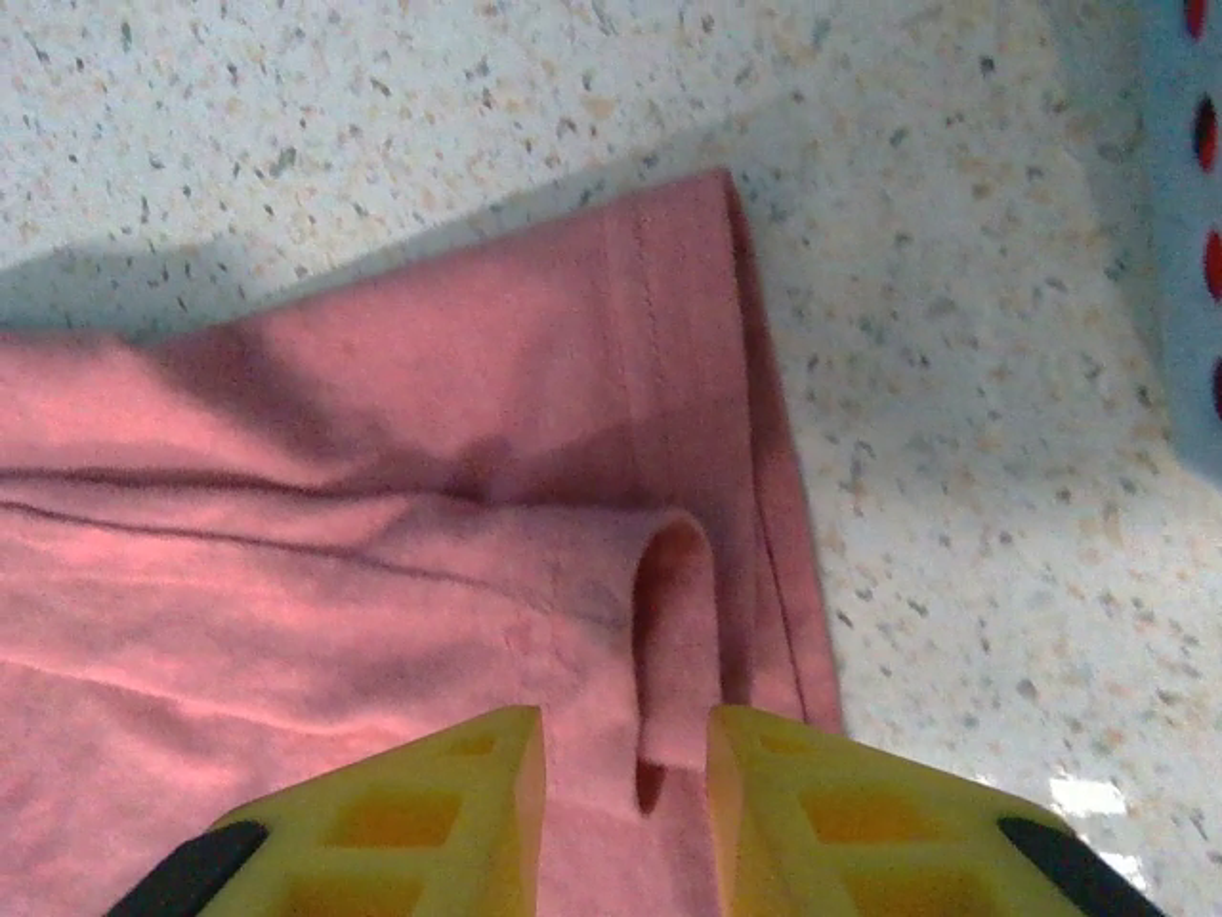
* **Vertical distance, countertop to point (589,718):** 1.5 cm.
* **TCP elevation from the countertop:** 4.6 cm.
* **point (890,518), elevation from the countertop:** 0.0 cm.
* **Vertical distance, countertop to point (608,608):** 1.5 cm.
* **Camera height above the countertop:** 12.8 cm.
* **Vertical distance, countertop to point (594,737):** 1.5 cm.
